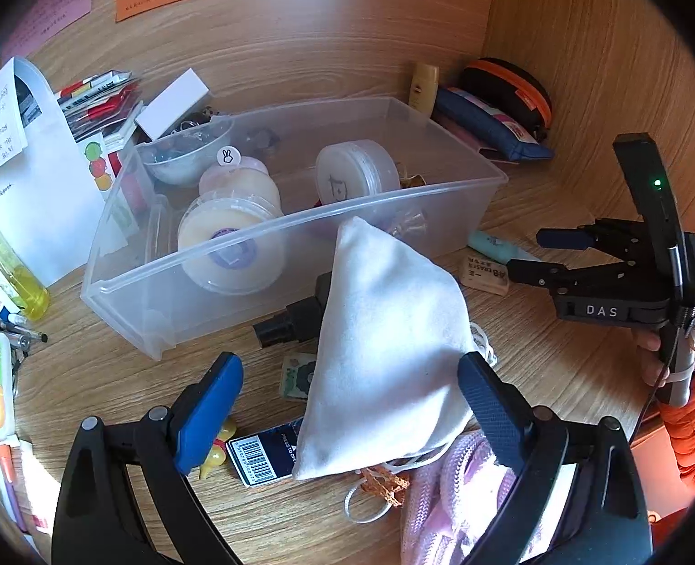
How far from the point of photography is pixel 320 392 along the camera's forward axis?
97mm

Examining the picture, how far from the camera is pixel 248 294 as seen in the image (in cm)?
14.6

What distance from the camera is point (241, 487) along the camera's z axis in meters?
0.110

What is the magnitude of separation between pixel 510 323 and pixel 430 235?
0.087m

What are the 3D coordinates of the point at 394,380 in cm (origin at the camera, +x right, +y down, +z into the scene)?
(1.8, 3.7, 10.0)

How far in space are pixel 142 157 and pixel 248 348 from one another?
7.48 inches

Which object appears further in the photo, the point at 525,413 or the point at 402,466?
the point at 402,466

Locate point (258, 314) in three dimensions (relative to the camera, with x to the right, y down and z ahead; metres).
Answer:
(-0.056, 0.020, 0.169)

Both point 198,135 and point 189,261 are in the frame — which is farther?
point 198,135

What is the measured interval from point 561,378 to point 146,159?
0.378 m

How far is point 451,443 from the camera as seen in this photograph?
11.4 centimetres

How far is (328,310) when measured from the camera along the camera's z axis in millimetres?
109

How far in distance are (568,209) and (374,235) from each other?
0.329m

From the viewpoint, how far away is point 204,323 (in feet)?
0.491

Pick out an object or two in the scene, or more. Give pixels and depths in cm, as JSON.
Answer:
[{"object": "white cloth pouch", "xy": [387, 348], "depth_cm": 10.3}, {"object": "barcoded blue pack", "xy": [264, 457], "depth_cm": 11.4}]

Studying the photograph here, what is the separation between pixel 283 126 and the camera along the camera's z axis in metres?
0.220

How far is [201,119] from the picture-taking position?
0.719 ft

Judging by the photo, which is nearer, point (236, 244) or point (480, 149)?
point (236, 244)
